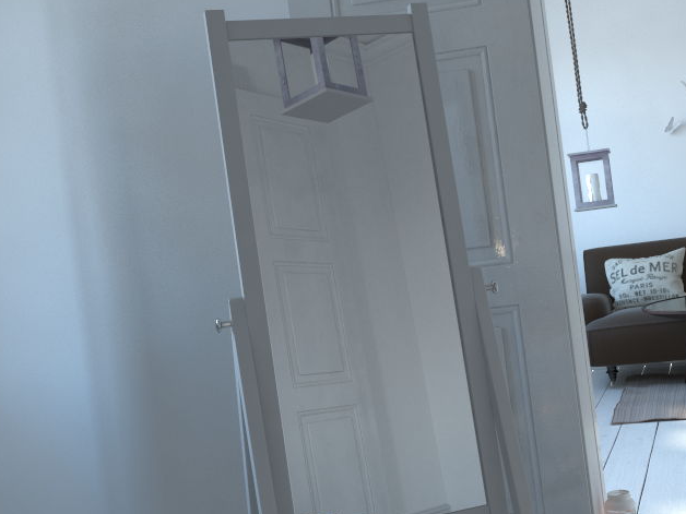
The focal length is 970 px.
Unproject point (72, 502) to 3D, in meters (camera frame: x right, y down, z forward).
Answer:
(-0.89, 0.81, 3.30)

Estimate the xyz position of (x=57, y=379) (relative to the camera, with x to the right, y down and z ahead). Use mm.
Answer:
(-943, 405, 3305)

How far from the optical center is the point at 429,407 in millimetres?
2028

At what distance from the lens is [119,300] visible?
321 centimetres

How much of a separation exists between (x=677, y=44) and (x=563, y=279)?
4.21 m

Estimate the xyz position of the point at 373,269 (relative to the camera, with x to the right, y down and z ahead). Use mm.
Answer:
(64, 25, 2038)

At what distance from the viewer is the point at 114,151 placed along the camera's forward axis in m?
3.20

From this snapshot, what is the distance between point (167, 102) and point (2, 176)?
0.67m

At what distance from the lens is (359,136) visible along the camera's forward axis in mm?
2070

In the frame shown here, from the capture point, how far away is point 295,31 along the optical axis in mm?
2062

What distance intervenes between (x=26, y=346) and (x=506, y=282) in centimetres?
168

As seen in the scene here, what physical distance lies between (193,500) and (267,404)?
133 cm

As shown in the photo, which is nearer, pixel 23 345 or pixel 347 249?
pixel 347 249

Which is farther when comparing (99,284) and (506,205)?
(99,284)

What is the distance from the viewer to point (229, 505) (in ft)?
10.2

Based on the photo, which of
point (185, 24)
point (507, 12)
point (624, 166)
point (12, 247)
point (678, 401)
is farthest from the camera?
point (624, 166)

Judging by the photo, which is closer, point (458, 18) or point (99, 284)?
point (458, 18)

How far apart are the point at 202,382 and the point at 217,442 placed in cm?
20

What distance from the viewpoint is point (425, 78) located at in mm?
2112

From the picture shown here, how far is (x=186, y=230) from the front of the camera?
3114 millimetres

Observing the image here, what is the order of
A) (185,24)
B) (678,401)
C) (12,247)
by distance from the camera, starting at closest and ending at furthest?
1. (185,24)
2. (12,247)
3. (678,401)

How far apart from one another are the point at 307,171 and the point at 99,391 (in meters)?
1.54

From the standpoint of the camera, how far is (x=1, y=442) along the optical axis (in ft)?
11.1
